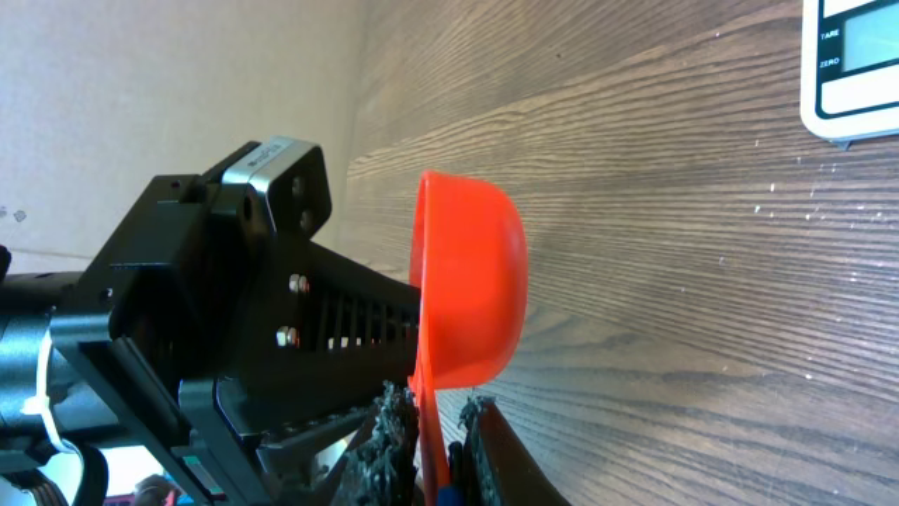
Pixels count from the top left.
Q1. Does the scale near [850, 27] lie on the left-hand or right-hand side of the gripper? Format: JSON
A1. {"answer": "right"}

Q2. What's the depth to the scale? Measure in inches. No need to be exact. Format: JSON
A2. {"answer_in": 7}

